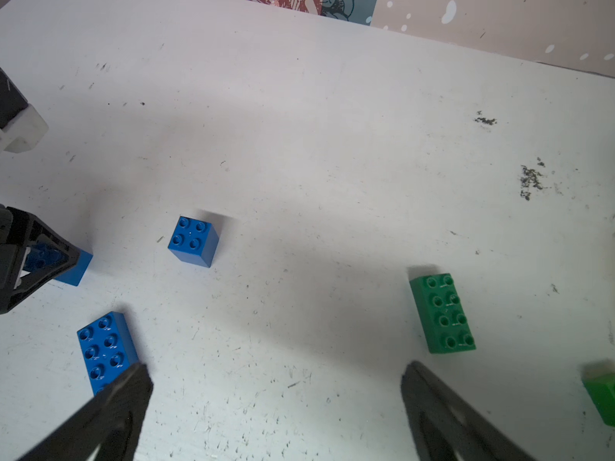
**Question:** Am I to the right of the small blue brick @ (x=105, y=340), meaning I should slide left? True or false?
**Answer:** True.

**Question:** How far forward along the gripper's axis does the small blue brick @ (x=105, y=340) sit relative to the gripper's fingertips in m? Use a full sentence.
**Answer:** Along the gripper's pointing direction, the small blue brick @ (x=105, y=340) lies ahead of the fingertips by 0.095 metres.

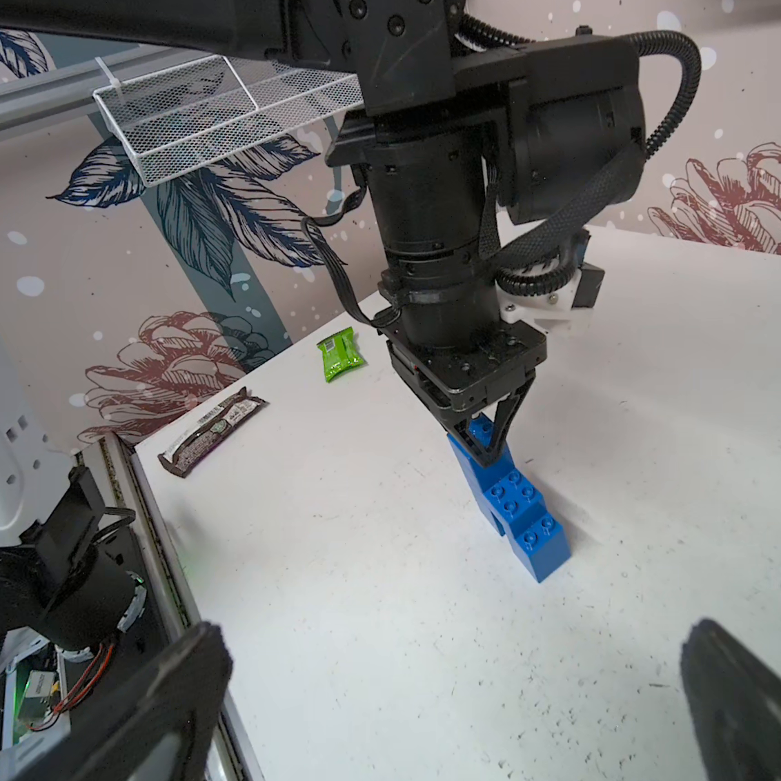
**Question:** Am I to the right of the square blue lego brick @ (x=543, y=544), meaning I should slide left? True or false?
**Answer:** False.

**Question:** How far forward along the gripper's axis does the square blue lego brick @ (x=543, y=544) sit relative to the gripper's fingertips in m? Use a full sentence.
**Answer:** Along the gripper's pointing direction, the square blue lego brick @ (x=543, y=544) lies ahead of the fingertips by 0.182 metres.

